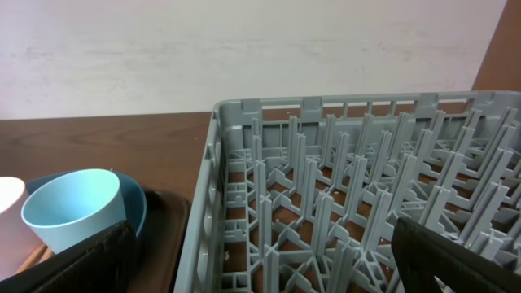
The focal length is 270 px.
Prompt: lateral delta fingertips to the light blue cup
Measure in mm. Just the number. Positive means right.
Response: -189

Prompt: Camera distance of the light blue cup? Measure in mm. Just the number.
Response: 269

